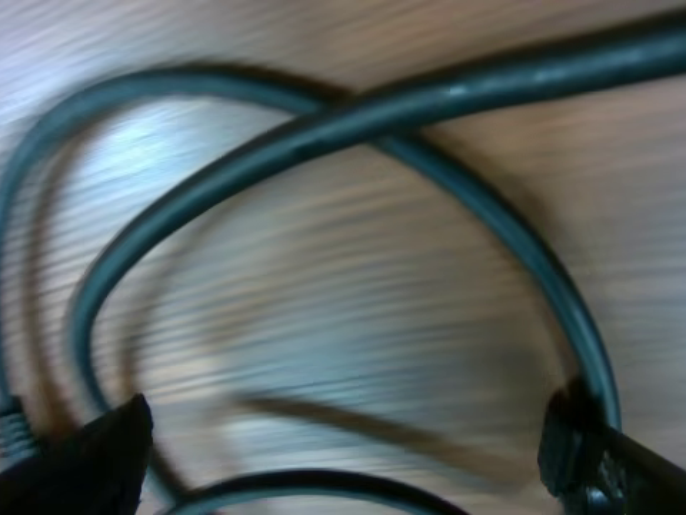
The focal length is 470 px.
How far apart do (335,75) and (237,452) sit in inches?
3.55

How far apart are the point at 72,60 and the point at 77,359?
0.065 metres

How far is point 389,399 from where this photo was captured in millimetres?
101

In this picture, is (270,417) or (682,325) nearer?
(682,325)

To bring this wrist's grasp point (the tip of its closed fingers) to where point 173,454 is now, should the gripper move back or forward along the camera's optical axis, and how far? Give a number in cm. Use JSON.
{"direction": "forward", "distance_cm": 2.3}

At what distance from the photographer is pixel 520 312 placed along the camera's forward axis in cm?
8.9

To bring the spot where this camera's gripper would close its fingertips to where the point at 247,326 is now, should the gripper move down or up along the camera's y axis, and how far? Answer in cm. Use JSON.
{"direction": "up", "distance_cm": 2.0}

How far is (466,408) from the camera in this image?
99 mm

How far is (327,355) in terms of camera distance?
0.099m

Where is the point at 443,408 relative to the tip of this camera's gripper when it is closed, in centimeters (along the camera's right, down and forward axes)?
(2.0, -0.2, 0.5)

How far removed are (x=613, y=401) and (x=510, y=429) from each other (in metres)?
0.022

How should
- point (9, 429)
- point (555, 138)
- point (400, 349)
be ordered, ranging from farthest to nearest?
point (9, 429) > point (400, 349) > point (555, 138)

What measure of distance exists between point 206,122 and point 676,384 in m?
0.104

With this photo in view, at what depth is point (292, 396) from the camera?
0.105 m

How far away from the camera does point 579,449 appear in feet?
0.277

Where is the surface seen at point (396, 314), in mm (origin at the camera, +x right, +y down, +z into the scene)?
(11, 11, 93)

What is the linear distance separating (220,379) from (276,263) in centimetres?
3.3

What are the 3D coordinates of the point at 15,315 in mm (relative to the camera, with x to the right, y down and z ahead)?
(-75, 13, 107)

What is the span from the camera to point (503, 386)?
96 mm

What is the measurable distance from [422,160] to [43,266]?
83 millimetres

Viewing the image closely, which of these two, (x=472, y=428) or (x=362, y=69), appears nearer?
(x=362, y=69)

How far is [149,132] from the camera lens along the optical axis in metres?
0.085

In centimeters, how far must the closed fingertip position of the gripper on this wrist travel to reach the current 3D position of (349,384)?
0.9

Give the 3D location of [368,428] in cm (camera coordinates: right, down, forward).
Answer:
(0.6, 3.9, 10.5)

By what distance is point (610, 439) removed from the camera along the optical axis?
2.97 inches

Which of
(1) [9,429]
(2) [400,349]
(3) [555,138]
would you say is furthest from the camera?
(1) [9,429]

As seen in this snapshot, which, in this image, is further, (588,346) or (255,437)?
(255,437)
